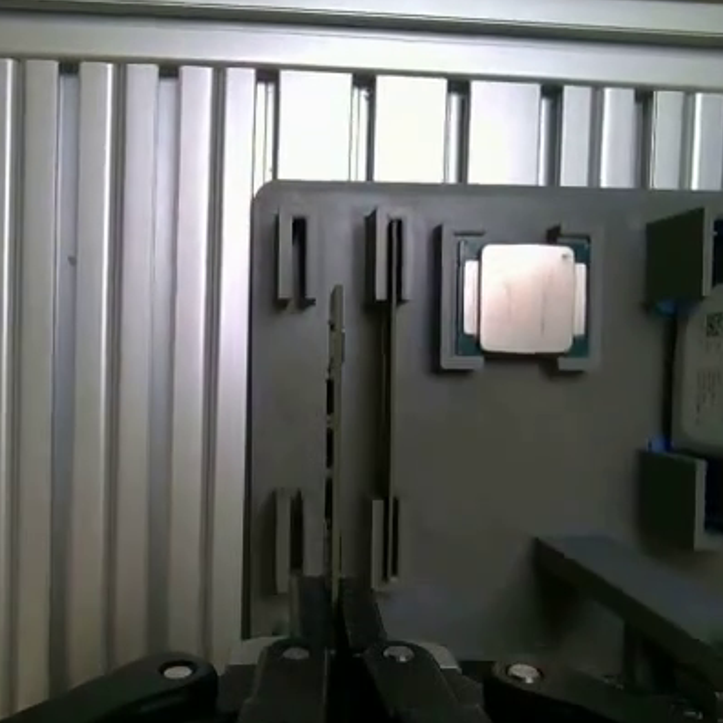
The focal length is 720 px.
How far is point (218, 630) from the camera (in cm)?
29.8
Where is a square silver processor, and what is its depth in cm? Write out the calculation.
Location: (521, 300)
Endpoints: (464, 298), (583, 298)
Size in pixels = 583 - 464 = 119 px
True size ≈ 4.8 cm
Distance from the camera = focal length × true size / size in pixels = 720 × 4.8 / 119 = 29.0 cm
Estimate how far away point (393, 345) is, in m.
0.264
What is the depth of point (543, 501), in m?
0.295
